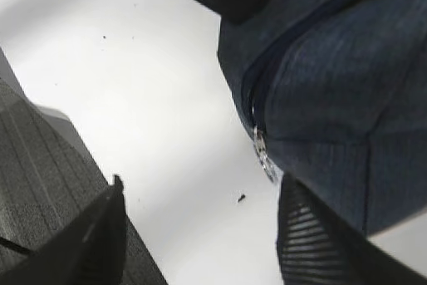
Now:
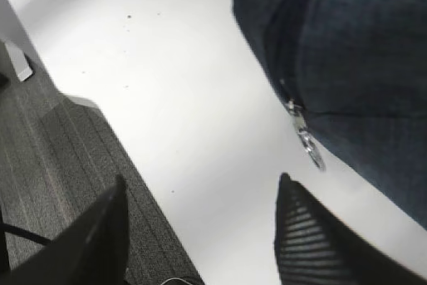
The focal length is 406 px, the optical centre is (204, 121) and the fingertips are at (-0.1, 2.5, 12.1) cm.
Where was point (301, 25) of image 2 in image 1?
[274, 75]
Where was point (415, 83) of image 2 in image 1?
[351, 122]
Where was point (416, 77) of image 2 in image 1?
[352, 118]
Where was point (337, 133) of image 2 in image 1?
[289, 154]
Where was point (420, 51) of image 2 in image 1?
[356, 102]
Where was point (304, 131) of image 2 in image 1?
[263, 151]
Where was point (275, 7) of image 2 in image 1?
[254, 59]
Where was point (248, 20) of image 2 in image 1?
[230, 64]
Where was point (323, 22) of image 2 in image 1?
[290, 76]
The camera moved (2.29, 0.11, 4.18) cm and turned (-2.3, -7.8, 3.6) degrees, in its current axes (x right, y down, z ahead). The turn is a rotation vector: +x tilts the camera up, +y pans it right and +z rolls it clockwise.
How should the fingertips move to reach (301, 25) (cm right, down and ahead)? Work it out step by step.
In image 1: (274, 75)
Lens distortion: small, but there's too little parallax to triangulate reliably
Estimated depth ≈ 13.5 cm
Right of the camera = (x - centre x) × depth / focal length = (301 - 204) × 13.5 / 406 = 3.2 cm
Down from the camera = (y - centre y) × depth / focal length = (25 - 121) × 13.5 / 406 = -3.2 cm
Offset = (right, down, depth) - fingertips = (3.2, -3.2, 13.5) - (-0.1, 2.5, 12.1) = (3.3, -5.7, 1.4) cm
Is that point where the fingertips would close? no
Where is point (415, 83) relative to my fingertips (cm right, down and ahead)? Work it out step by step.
In image 1: (351, 122)
Lens distortion: small
With the camera's turn undone = (351, 122) rotated by (2.3, 7.8, -3.6) degrees = (417, 94)
Shift in y = 94 - 83 = 11 px
Pixels from centre = 94 - 121 = -27 px
Depth = (focal length × move down - pixels from centre × move ahead) / shift = (406 × 0.11 - (-27) × 4.18) / 11 = (44.66 - (-112.86)) / 11 = 157.52 / 11 = 14.3 cm
Right of the camera = (x - centre x) × depth / focal length = (415 - 204) × 14.3 / 406 = 7.4 cm
Down from the camera = (y - centre y) × depth / focal length = (83 - 121) × 14.3 / 406 = -1.3 cm
Offset = (right, down, depth) - fingertips = (7.4, -1.3, 14.3) - (-0.1, 2.5, 12.1) = (7.5, -3.8, 2.2) cm
Is that point where the fingertips would close? no
